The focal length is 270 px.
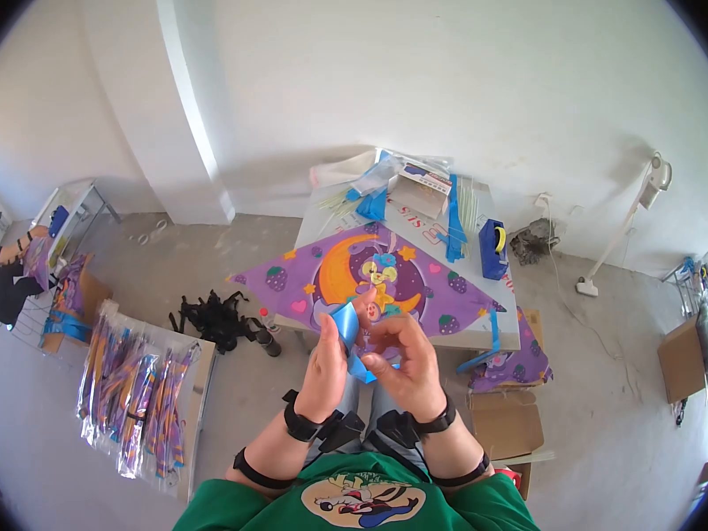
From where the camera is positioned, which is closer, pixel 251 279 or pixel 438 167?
pixel 251 279

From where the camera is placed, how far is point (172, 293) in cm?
122.3

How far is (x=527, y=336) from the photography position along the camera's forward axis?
103.8 cm

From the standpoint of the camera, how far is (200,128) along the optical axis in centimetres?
97.8

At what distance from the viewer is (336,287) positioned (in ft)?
2.671

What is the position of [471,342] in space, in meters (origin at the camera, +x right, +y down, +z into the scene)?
(0.356, 0.230, 0.747)

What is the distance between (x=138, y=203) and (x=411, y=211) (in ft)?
5.810

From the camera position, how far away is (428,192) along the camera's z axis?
1058mm

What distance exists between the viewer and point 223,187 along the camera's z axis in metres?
1.259

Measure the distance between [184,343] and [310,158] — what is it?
1.027 m

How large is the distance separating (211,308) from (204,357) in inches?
10.56

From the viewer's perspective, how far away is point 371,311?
77.9 cm

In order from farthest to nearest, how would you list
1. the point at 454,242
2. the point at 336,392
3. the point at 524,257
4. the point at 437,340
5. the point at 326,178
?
the point at 524,257
the point at 326,178
the point at 454,242
the point at 437,340
the point at 336,392

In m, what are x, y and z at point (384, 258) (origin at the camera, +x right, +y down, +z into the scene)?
(0.099, -0.023, 0.882)

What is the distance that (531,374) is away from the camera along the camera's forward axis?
3.113 ft

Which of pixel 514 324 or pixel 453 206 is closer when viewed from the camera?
pixel 514 324

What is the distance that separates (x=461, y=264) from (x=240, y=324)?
0.966 metres

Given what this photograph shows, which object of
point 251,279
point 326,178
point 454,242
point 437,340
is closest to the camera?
point 437,340

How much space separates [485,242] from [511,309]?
0.815 ft

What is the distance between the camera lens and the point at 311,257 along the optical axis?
34.26 inches

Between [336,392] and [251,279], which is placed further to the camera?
[251,279]

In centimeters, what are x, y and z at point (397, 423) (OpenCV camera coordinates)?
(5.6, 19.9, 30.0)

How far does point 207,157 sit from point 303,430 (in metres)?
1.260
